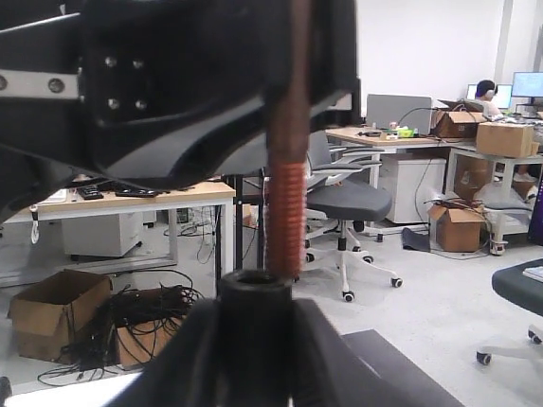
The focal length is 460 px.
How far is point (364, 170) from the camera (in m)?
3.308
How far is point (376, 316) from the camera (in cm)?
225.0
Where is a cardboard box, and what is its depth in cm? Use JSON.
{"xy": [457, 224], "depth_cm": 297.3}
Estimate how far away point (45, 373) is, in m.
1.826
